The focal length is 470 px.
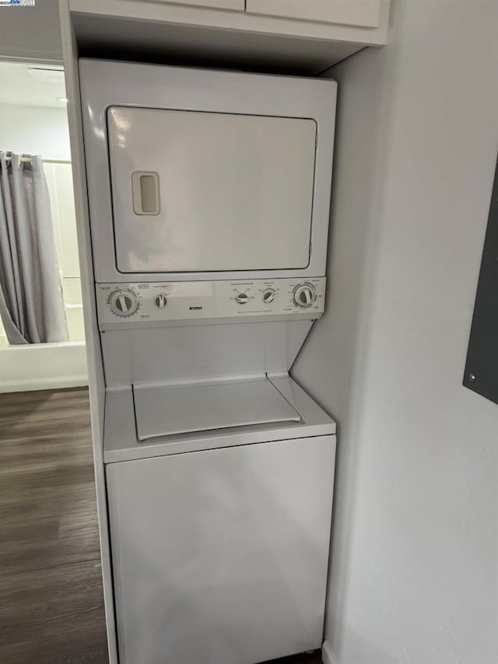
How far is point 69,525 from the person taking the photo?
2.28 meters

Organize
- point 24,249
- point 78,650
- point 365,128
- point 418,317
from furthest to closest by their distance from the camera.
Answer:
point 24,249
point 78,650
point 365,128
point 418,317

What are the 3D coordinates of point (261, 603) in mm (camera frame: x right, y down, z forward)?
(39, 887, 1522)

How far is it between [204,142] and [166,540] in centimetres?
115

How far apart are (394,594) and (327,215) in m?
1.09

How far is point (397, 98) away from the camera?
3.64ft

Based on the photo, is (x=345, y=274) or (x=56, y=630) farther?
(x=56, y=630)

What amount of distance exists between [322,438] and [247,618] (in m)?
0.66

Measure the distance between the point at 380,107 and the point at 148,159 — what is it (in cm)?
63

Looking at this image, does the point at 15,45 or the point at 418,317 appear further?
the point at 15,45

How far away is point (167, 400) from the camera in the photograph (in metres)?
1.55

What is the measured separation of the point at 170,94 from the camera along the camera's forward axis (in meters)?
1.26

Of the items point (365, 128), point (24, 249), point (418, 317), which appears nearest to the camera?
point (418, 317)

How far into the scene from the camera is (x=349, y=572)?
1.46m

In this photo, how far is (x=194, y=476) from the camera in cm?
133

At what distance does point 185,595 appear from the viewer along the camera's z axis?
4.69ft

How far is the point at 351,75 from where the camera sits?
132 centimetres

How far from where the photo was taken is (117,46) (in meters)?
1.26

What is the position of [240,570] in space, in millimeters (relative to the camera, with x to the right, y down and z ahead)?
(-26, 751, 1466)

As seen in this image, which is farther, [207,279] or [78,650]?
[78,650]

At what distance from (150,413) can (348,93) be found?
3.68ft

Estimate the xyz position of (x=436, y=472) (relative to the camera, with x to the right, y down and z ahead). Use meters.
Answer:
(0.41, 0.31, 1.02)

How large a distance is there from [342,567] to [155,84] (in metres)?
1.54
